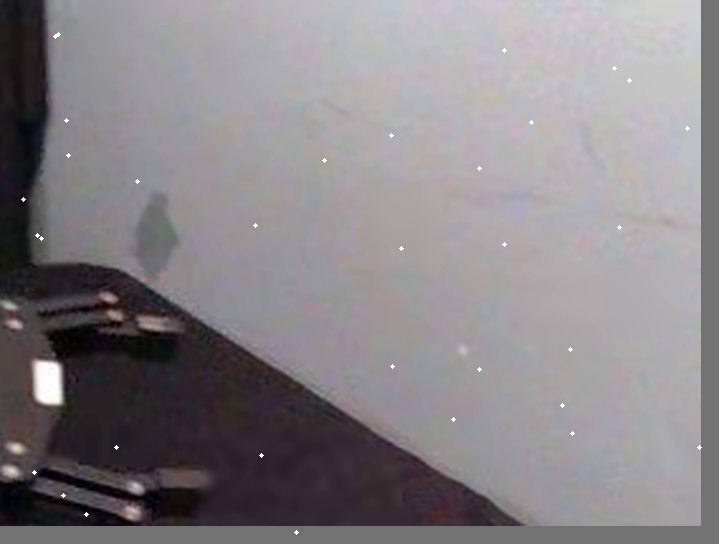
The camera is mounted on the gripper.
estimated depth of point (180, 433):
59.6 centimetres
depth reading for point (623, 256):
49.9 centimetres
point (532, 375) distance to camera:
54.5 centimetres
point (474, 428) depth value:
57.9 centimetres
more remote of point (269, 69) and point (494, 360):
point (269, 69)
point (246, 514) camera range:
51.7 centimetres
